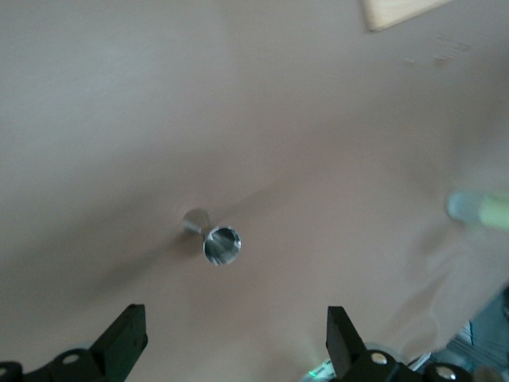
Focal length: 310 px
Relative to the end effector, the metal jigger at x=221, y=239 falls on the left.
Along the tool axis, the metal jigger at x=221, y=239 sits beyond the tool tip by nine inches.
